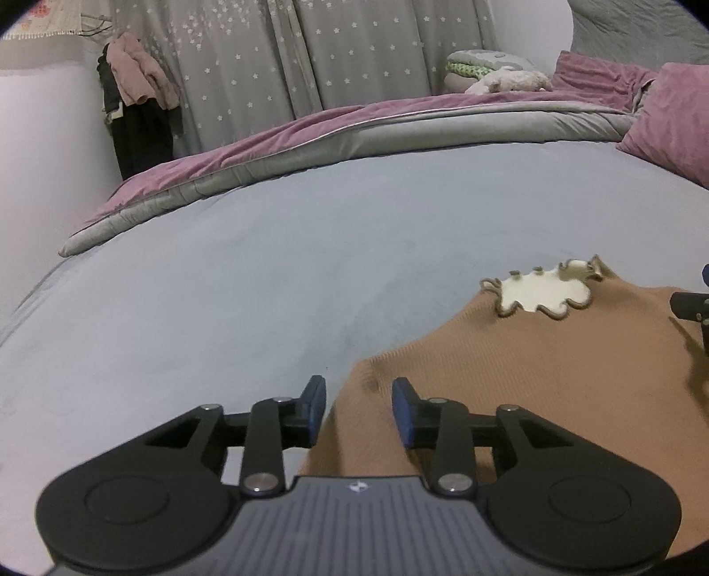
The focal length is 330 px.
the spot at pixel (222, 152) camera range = 0.719 m
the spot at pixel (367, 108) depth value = 0.711 m
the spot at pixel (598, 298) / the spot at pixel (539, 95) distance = 0.755 m
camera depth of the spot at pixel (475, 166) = 0.509 m
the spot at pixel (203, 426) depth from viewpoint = 0.083 m
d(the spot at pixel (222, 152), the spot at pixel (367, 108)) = 0.378 m
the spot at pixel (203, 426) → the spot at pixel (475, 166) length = 0.566 m
